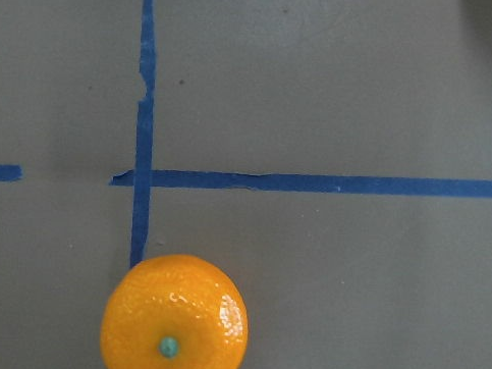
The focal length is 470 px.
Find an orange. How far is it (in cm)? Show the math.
Location: (174, 328)
Endpoints: (101, 330), (248, 330)
Span in pixels = 248 − 101 = 147 px
Physical span ≈ 7.1 cm
Depth = focal length × physical span / span in pixels = 470 × 7.1 / 147 = 22.7 cm
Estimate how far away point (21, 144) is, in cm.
28.1
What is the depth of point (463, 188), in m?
0.27
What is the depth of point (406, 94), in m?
0.27
